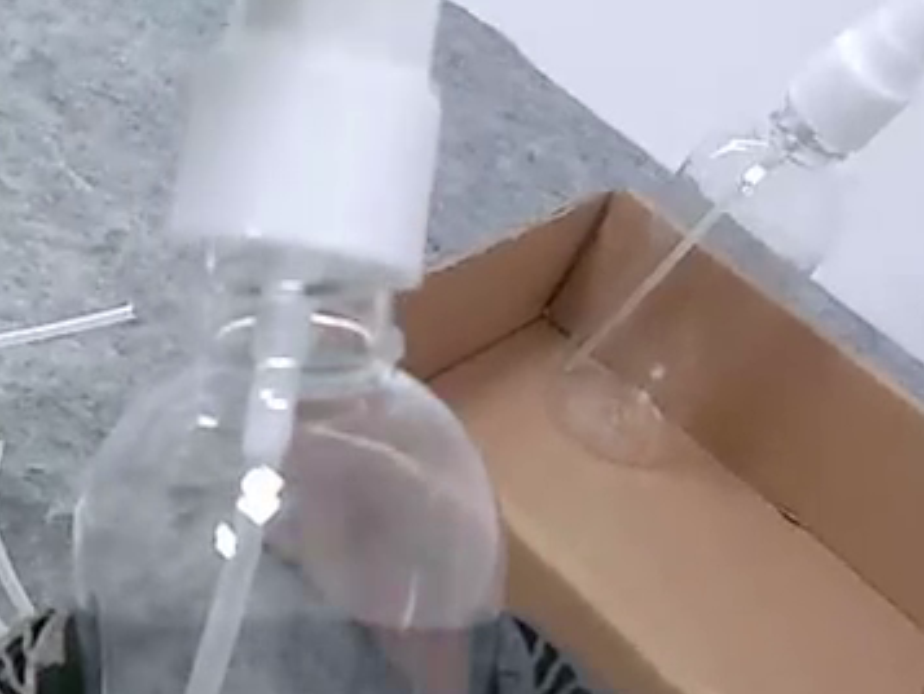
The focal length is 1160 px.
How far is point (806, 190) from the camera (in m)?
0.285
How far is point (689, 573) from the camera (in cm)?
30.5
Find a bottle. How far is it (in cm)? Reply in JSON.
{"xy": [772, 177], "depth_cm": 28.0}
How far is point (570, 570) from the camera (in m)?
0.225
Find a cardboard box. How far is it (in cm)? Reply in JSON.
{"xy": [829, 599], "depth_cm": 31.9}
